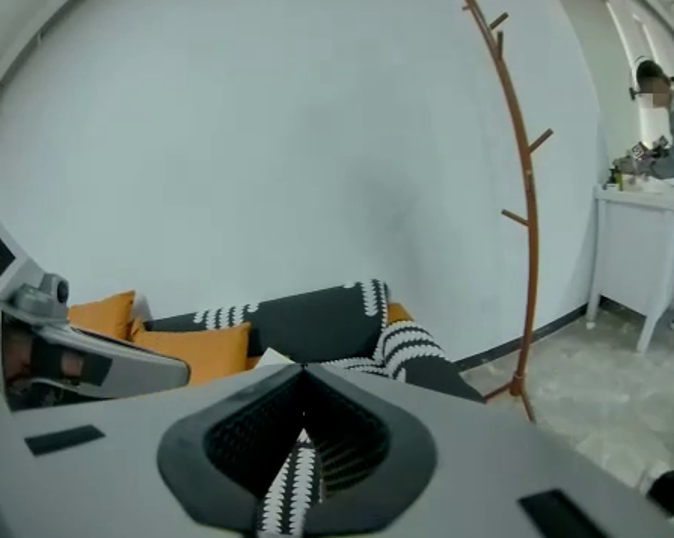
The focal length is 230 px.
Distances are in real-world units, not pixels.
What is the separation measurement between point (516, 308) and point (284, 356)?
46.01 inches

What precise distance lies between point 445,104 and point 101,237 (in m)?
1.711

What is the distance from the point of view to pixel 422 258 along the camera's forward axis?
94.0cm

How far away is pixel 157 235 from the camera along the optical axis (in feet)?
2.703

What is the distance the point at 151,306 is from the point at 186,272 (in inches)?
12.39

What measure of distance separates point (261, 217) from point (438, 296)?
0.828 m

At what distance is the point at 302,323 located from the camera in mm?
888

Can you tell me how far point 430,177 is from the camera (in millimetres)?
843

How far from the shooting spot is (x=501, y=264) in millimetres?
978

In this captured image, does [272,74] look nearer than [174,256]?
Yes

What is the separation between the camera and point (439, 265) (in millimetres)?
956

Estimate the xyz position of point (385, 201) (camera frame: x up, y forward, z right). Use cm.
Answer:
(26.1, 86.0, 19.0)

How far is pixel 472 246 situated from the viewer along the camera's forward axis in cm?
94.1

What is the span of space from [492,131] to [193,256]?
4.590 ft

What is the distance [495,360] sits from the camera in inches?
46.12

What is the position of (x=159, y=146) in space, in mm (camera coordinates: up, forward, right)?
(514, 710, -741)

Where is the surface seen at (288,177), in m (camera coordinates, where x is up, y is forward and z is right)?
(0.349, 0.806, -0.178)

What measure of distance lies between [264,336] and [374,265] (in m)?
0.532

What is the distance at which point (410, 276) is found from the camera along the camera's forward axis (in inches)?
37.78
